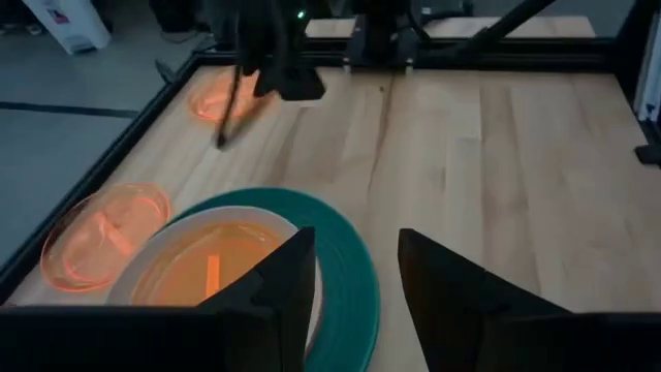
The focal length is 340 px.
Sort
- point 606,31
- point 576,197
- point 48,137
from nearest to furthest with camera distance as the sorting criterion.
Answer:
1. point 576,197
2. point 606,31
3. point 48,137

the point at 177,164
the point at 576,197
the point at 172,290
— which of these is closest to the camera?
the point at 172,290

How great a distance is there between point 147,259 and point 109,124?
2.22m

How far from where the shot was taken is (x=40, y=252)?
41.9 cm

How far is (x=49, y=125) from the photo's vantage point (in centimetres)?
218.5

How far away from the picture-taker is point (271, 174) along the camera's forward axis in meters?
0.46

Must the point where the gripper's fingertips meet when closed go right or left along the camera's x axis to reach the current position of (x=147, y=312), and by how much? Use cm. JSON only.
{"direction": "left", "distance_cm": 2.9}

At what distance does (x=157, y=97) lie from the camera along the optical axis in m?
0.59

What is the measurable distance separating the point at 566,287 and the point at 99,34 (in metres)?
3.51

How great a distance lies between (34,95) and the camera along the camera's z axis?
2.45 meters

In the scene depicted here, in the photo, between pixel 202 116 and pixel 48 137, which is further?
pixel 48 137

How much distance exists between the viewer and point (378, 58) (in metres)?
0.57

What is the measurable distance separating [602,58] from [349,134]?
40.4cm

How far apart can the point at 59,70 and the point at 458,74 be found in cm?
326.7

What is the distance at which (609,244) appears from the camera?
1.117 ft

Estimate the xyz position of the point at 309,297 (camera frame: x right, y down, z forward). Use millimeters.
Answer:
(-7, 30, 92)

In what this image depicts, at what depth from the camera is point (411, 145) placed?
46.2 cm

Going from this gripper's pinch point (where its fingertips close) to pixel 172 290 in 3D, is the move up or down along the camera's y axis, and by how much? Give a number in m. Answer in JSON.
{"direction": "down", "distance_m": 0.075}

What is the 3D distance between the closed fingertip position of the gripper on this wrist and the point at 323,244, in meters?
0.23

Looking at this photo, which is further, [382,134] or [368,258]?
[382,134]

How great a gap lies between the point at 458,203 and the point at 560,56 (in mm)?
333

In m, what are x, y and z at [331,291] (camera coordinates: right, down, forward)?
(-0.002, 0.096, 0.312)

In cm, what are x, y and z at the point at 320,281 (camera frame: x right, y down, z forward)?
(-1.1, 8.2, 29.6)

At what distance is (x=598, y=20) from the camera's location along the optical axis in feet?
1.93

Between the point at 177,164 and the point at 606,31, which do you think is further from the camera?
the point at 606,31

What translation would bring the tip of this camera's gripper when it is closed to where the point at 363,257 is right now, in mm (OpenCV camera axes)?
(18, 45, 202)

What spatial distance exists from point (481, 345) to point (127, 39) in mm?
3547
